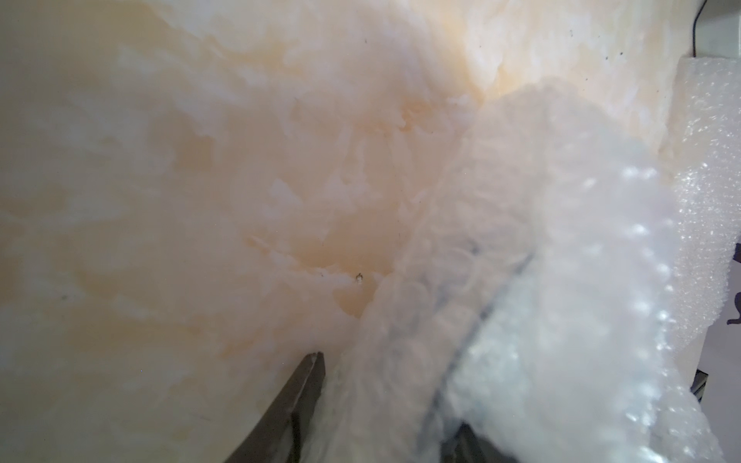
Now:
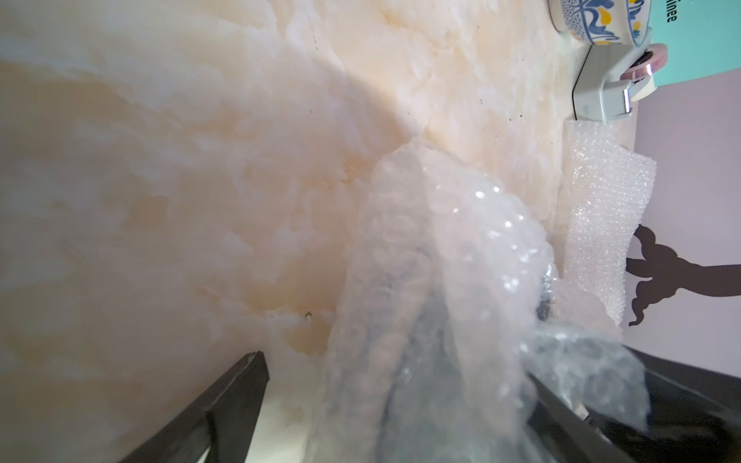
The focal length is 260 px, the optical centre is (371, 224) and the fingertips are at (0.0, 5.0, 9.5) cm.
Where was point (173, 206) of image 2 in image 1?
[220, 148]
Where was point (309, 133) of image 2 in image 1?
[363, 68]
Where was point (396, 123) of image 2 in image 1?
[465, 58]
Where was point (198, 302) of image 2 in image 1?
[248, 253]
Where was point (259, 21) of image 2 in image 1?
out of view
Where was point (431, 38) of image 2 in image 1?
out of view
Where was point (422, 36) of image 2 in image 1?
out of view
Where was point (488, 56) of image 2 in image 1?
out of view
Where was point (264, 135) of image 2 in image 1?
[313, 69]
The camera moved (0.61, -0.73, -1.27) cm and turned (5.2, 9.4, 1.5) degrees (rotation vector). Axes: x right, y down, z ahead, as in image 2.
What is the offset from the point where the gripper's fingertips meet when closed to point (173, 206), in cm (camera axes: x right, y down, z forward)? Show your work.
Match in image 1: (220, 148)
Lens distortion: small, but non-square pixels can throw off triangulation
Depth ≈ 7.8 cm
Right of the camera = (x - centre x) × depth / focal length = (173 - 371) × 7.8 / 260 = -5.9 cm
Down from the camera = (y - centre y) × depth / focal length = (206 - 224) × 7.8 / 260 = -0.5 cm
Offset = (right, down, depth) - fingertips = (-5.9, -0.5, 7.8) - (0.0, 5.0, 9.5) = (-5.9, -5.5, -1.7) cm
Between the fingers? no
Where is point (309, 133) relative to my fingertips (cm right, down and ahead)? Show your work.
Match in image 1: (363, 68)
Lens distortion: small
Without the rotation = (363, 68) rotated by (-5.2, -9.4, -1.5) degrees = (317, 97)
Parallax in y = 97 - 133 = -36 px
Pixels from centre = 97 - 224 = -127 px
Depth = (focal length × move down - pixels from centre × move ahead) / parallax = (260 × (-0.73) - (-127) × (-1.27)) / (-36) = (-189.8 - 161.29) / (-36) = -351.09 / (-36) = 9.8 cm
Right of the camera ≈ -2.3 cm
Down from the camera ≈ -3.2 cm
Offset = (right, down, depth) - fingertips = (-2.3, -3.2, 9.8) - (0.0, 5.0, 9.5) = (-2.3, -8.2, 0.3) cm
Between the fingers? no
